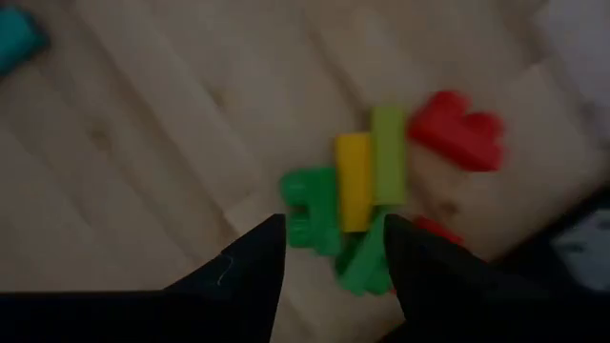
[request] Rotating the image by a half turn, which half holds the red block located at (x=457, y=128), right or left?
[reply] Left.
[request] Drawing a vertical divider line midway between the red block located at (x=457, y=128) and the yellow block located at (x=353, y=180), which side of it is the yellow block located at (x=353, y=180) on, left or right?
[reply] Left.
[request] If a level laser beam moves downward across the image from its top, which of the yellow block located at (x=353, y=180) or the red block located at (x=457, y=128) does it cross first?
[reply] The red block.
